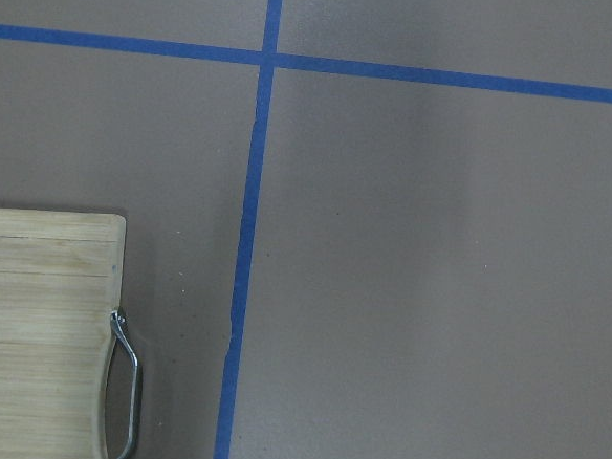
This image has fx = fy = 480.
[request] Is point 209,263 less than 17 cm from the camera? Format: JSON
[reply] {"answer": false}
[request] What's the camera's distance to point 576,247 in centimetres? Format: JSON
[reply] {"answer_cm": 34.7}
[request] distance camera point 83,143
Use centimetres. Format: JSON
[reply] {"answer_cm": 33.8}
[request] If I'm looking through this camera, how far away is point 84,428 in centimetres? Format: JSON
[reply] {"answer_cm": 31.0}
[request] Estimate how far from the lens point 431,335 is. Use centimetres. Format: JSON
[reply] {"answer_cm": 33.8}
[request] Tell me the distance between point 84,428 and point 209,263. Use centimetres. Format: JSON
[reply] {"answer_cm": 13.2}
